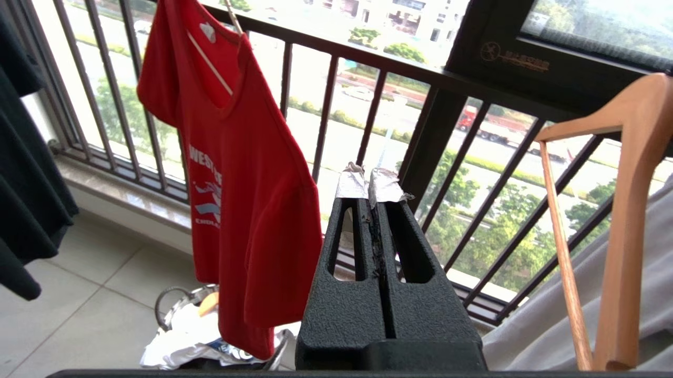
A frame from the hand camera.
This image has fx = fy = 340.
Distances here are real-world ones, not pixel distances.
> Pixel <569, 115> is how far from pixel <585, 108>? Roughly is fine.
approx. 4 cm
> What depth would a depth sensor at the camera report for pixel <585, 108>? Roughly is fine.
approx. 73 cm
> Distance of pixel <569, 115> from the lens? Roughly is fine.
approx. 72 cm
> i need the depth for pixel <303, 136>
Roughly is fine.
approx. 107 cm
